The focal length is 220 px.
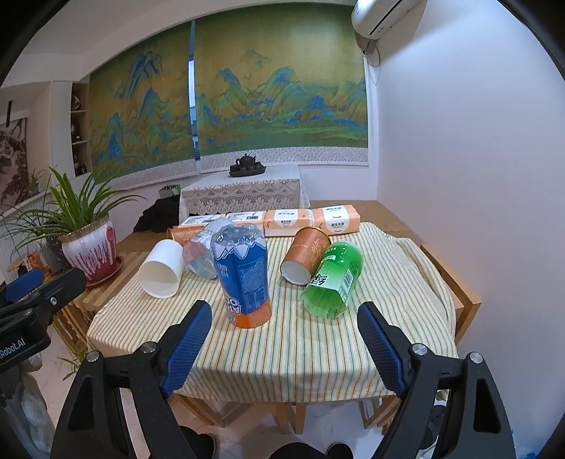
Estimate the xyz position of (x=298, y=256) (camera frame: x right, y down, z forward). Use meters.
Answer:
(0.022, 0.018, 0.330)

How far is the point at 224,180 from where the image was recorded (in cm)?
128.8

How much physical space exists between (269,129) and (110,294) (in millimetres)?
1647

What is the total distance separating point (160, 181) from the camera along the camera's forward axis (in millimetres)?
1783

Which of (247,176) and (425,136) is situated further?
(247,176)

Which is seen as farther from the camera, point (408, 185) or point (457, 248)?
point (408, 185)

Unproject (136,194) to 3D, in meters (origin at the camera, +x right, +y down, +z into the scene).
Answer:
(-1.529, -0.518, 1.840)

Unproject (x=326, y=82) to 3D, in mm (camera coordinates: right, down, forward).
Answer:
(344, -1321, 1390)

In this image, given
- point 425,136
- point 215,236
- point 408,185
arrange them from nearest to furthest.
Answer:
point 215,236 < point 425,136 < point 408,185

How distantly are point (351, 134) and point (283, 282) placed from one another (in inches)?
65.64

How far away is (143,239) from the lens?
1.376 metres

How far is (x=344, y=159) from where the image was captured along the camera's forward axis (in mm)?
1691

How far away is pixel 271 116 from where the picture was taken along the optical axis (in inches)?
61.13

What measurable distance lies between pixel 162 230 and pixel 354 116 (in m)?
1.761

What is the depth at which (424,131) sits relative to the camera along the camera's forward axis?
35.89 inches

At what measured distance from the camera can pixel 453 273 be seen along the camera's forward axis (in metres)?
0.363

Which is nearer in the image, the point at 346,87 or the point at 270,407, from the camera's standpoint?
the point at 270,407

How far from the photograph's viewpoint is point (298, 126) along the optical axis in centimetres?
158.5

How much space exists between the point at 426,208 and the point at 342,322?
1110 mm

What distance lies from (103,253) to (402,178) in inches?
63.19

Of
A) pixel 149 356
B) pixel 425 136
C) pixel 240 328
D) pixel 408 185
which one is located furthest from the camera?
pixel 408 185

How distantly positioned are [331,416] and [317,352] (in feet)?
2.497

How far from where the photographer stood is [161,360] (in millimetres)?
64
